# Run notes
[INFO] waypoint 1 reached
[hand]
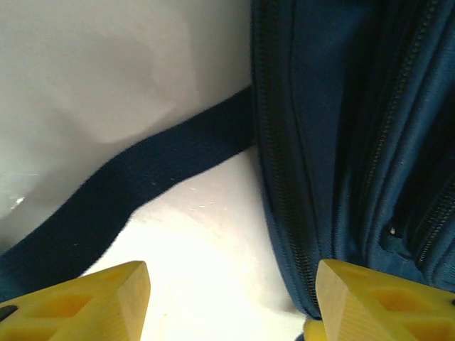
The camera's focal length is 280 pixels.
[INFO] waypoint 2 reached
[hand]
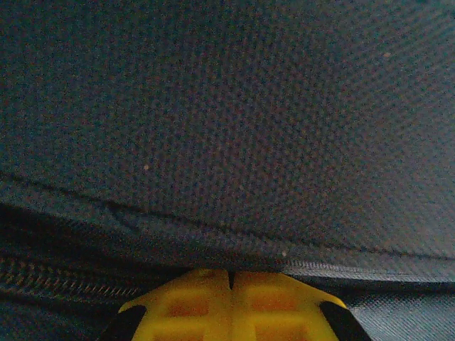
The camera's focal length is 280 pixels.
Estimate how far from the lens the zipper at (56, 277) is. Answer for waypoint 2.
The camera depth at the zipper at (56, 277) is 3.0 in.
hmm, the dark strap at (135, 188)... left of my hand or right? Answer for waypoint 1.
Relative to the gripper, the dark strap at (135, 188) is on the left.
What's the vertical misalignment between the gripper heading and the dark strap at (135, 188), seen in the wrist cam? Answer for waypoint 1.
In the gripper frame, the vertical correction needed to align with the dark strap at (135, 188) is 0.7 in up.
